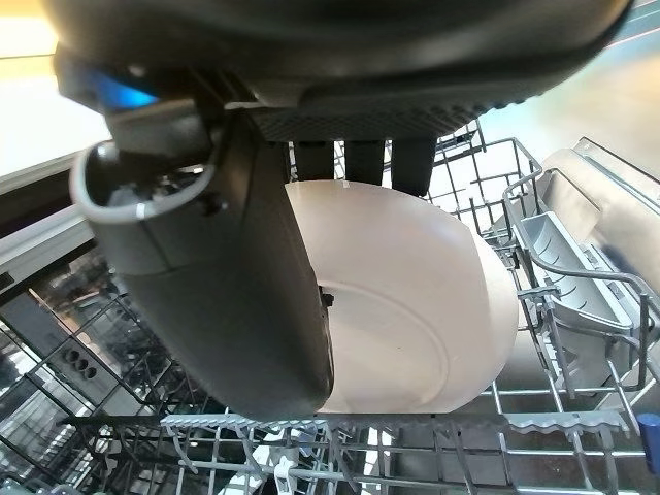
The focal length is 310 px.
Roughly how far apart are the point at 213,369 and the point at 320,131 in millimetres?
59

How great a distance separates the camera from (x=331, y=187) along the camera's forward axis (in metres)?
0.113

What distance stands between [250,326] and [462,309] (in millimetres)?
86

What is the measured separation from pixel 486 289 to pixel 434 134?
0.221ft

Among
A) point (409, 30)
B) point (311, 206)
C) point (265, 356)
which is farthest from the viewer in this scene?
point (311, 206)

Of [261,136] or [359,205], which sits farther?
[359,205]

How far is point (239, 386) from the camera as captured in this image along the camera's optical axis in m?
0.073

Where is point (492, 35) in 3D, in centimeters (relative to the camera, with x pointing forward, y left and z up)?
(4.5, -2.4, 3.3)

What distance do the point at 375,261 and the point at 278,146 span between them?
0.049 meters

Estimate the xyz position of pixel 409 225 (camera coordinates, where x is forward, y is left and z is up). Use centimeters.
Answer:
(11.2, -3.0, 1.2)

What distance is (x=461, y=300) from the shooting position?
11.6 centimetres

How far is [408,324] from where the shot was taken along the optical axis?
4.60 inches

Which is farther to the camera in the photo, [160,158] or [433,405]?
[433,405]

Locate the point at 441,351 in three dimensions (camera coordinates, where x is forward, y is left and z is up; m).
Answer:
(0.122, -0.045, -0.036)

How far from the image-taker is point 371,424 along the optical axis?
6.19 inches

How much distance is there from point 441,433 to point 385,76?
20.4cm

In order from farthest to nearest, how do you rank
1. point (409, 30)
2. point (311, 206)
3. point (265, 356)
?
point (311, 206) > point (265, 356) > point (409, 30)

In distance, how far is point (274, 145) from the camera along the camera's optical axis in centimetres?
8.5

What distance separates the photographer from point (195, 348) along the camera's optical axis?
62 mm

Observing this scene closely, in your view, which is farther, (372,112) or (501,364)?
(501,364)

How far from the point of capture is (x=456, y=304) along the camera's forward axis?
11.6 centimetres

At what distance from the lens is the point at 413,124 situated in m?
0.072

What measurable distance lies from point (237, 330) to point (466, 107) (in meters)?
0.065
